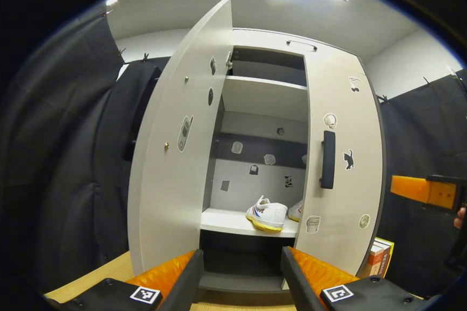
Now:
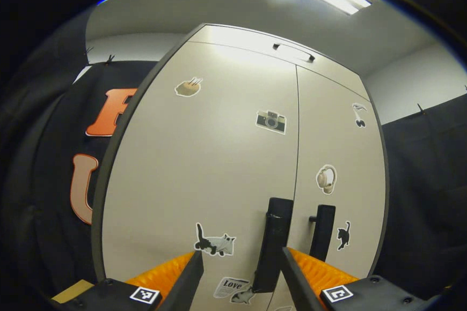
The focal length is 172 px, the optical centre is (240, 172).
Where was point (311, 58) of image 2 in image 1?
[315, 48]
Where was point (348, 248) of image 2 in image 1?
[354, 172]
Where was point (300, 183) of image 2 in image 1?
[313, 125]
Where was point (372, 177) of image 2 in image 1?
[367, 126]
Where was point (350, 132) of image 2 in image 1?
[346, 97]
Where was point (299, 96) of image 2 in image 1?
[308, 76]
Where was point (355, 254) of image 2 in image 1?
[361, 179]
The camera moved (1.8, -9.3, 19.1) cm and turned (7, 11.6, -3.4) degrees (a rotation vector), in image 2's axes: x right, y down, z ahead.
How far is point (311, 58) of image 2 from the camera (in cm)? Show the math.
Same point in image 1: (315, 48)
Lens distortion: too large to triangulate
Estimated depth ≈ 31.4 cm
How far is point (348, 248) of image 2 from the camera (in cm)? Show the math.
Same point in image 1: (354, 172)
Lens distortion: too large to triangulate
Estimated depth ≈ 24.3 cm
